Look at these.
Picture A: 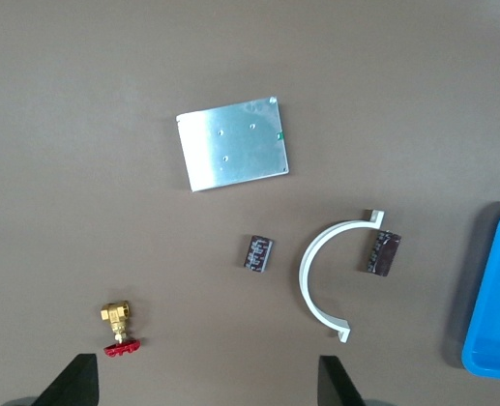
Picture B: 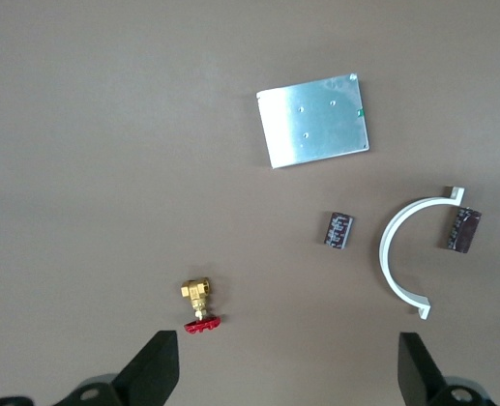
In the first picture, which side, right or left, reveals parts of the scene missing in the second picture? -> right
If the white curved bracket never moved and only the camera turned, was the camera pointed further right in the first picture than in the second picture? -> yes
